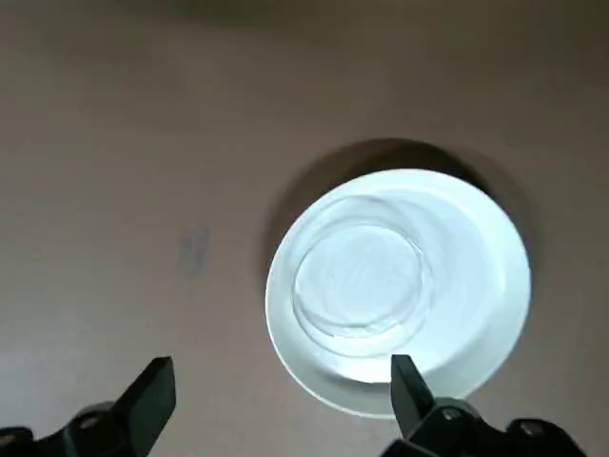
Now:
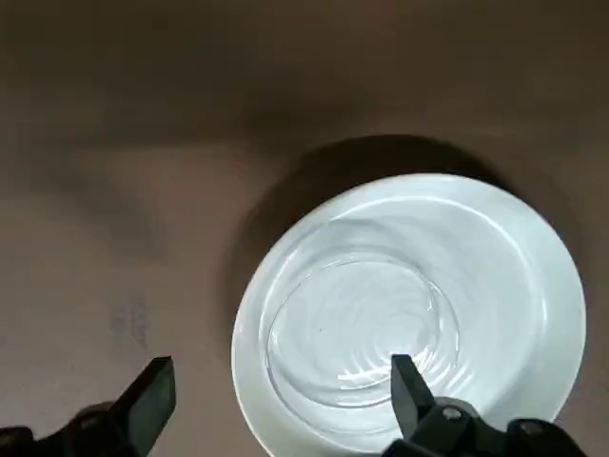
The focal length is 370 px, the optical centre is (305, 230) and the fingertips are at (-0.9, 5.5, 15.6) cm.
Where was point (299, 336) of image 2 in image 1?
[315, 279]
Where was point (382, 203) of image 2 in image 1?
[390, 187]
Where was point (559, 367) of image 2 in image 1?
[505, 330]
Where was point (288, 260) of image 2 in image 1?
[317, 219]
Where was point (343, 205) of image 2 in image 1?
[363, 185]
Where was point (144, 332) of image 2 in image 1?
[204, 255]
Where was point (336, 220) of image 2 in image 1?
[356, 195]
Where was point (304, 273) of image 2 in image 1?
[327, 231]
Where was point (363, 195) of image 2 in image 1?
[377, 179]
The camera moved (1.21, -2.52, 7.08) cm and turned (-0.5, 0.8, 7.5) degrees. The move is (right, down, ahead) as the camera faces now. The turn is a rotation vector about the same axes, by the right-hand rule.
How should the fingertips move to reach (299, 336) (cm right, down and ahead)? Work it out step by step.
In image 1: (315, 279)
Lens distortion: small
With the camera's turn undone = (315, 279) rotated by (0.5, -0.8, -7.5) degrees = (316, 274)
Parallax in y = 274 - 336 = -62 px
Pixels from centre = 274 - 230 = 44 px
Depth = (focal length · move down - pixels from centre · move ahead) / parallax = (370 · (-2.52) - 44 · 7.08) / (-62) = (-932.4 - 311.52) / (-62) = -1243.92 / (-62) = 20.1 cm
Right of the camera = (x - centre x) · depth / focal length = (299 - 305) · 20.1 / 370 = -0.3 cm
Down from the camera = (y - centre y) · depth / focal length = (336 - 230) · 20.1 / 370 = 5.8 cm
Offset = (right, down, depth) - fingertips = (-0.3, 5.8, 20.1) - (-0.9, 5.5, 15.6) = (0.6, 0.3, 4.5) cm
Between the fingers? no
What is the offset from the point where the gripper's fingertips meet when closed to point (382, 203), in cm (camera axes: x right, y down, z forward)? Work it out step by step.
In image 1: (390, 187)
Lens distortion: small
With the camera's turn undone = (390, 187) rotated by (0.5, -0.8, -7.5) degrees = (378, 173)
Parallax in y = 173 - 203 = -30 px
Pixels from centre = 173 - 230 = -57 px
Depth = (focal length · move down - pixels from centre · move ahead) / parallax = (370 · (-2.52) - (-57) · 7.08) / (-30) = (-932.4 - (-403.56)) / (-30) = -528.84 / (-30) = 17.6 cm
Right of the camera = (x - centre x) · depth / focal length = (382 - 305) · 17.6 / 370 = 3.7 cm
Down from the camera = (y - centre y) · depth / focal length = (203 - 230) · 17.6 / 370 = -1.3 cm
Offset = (right, down, depth) - fingertips = (3.7, -1.3, 17.6) - (-0.9, 5.5, 15.6) = (4.6, -6.8, 2.0) cm
Between the fingers? no
